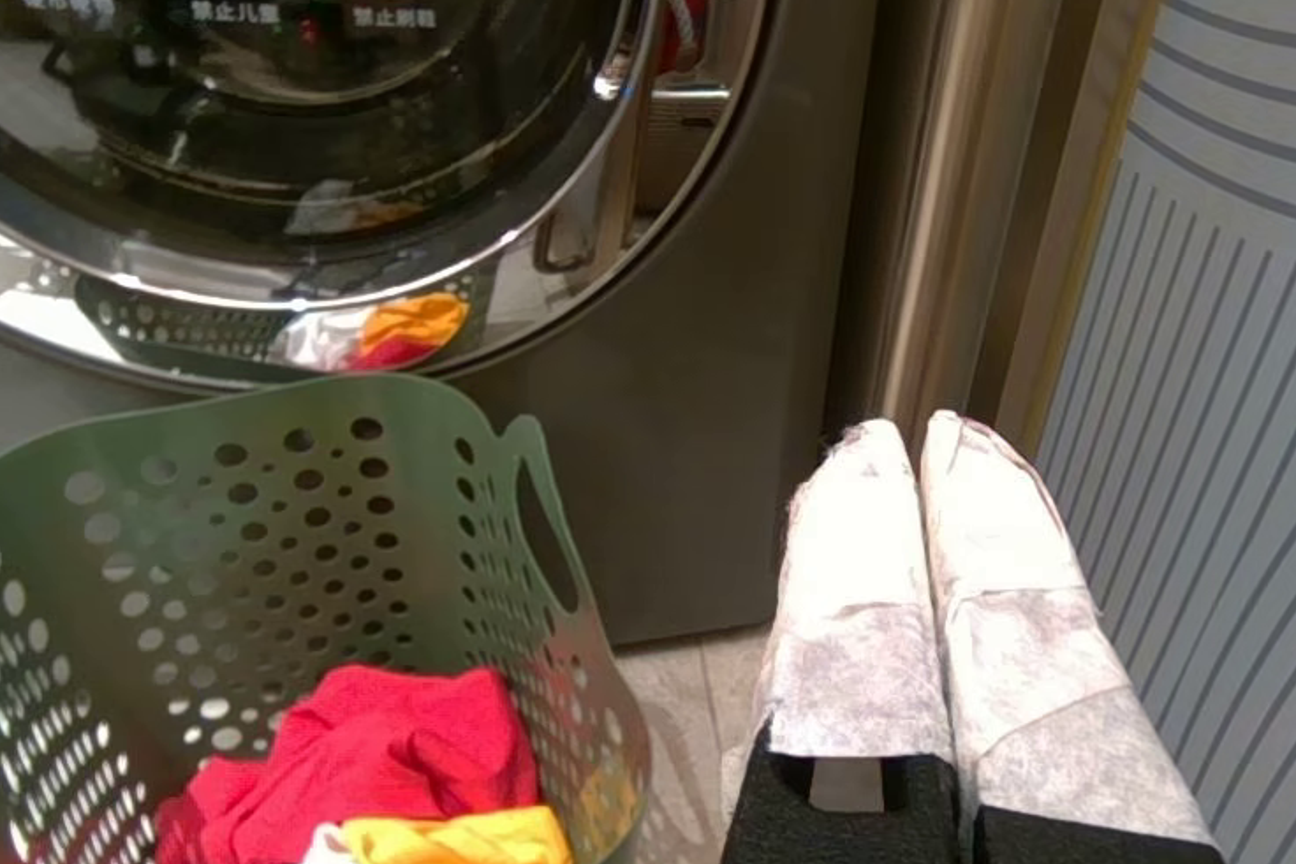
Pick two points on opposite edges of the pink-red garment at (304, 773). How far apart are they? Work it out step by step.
Actual size: about 23.7 cm
Edges: (157, 815), (514, 714)
Apparent size = sqrt((514 - 157)^2 + (815 - 714)^2) = 371 px
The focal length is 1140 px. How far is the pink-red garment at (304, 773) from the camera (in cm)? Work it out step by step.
Depth = focal length * actual size / apparent size = 1140 * 23.7 / 371 = 72.8 cm
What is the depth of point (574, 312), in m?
0.704
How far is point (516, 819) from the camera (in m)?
0.683
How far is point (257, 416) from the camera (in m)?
0.673
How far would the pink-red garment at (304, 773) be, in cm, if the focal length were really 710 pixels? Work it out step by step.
Depth = focal length * actual size / apparent size = 710 * 23.7 / 371 = 45.4 cm
